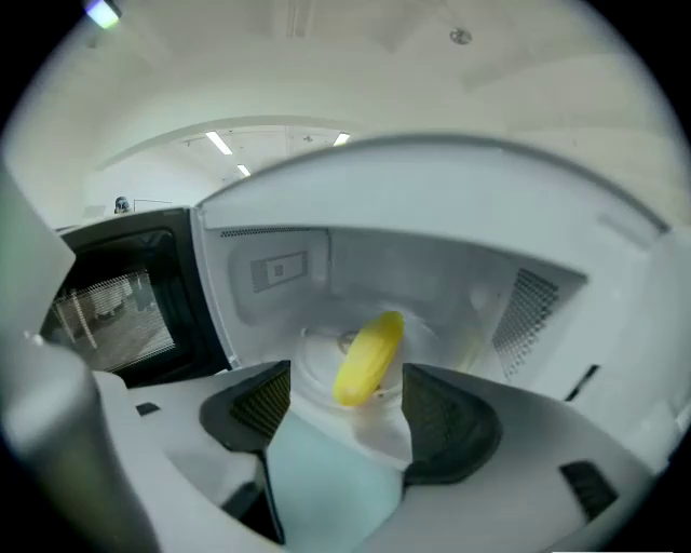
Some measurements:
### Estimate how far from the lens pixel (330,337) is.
approximately 25.8 centimetres

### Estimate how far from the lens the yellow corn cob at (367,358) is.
approximately 16.8 centimetres

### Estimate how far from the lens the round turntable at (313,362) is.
approximately 21.0 centimetres

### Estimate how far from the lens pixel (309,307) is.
approximately 33.9 centimetres

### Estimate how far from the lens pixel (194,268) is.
approximately 15.3 centimetres

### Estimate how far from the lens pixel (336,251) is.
approximately 37.8 centimetres

